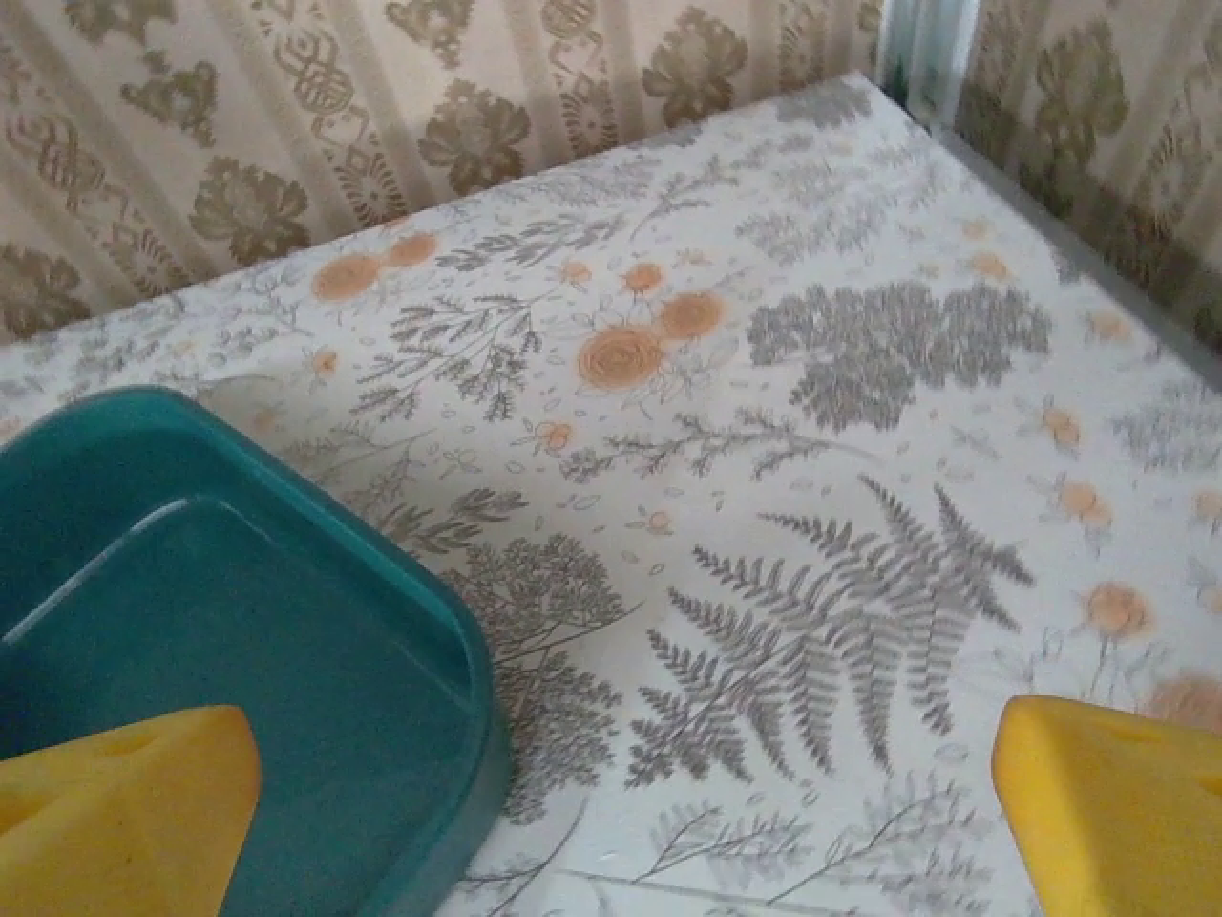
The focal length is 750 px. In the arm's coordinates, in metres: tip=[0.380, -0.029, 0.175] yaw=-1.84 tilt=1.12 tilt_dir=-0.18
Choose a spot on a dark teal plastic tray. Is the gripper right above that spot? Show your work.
Dark teal plastic tray: at (180, 574)
Spot straight below the gripper: (720, 912)
Offset right in the picture ≈ -0.216 m
Offset up in the picture ≈ 0.129 m
Picture right, in the arm's axes = (cos(yaw), sin(yaw)) = (cos(-1.84), sin(-1.84)) = (-0.266, -0.964)
Picture up, in the arm's axes = (-sin(yaw), cos(yaw)) = (0.964, -0.266)
Move = offset right × picture right + offset up × picture up = -0.216 × (-0.266, -0.964) + 0.129 × (0.964, -0.266) = (0.182, 0.174) m
Target = tip + move = (0.380, -0.029) + (0.182, 0.174) = (0.562, 0.145) m
Distance to move = √(0.182² + 0.174²) = 0.252 m
Lined up (within 0.02 m)? 0.252 ≥ 0.02, so no
